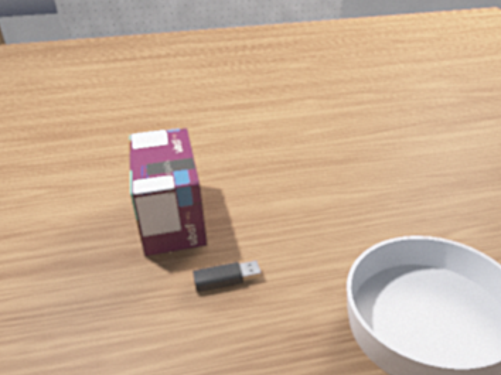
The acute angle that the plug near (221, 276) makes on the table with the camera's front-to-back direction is 79 deg.
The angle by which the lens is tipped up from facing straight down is 56 deg.
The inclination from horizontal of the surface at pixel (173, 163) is 0 deg.
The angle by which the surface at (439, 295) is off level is 0 deg.
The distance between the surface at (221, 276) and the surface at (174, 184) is 7 cm.
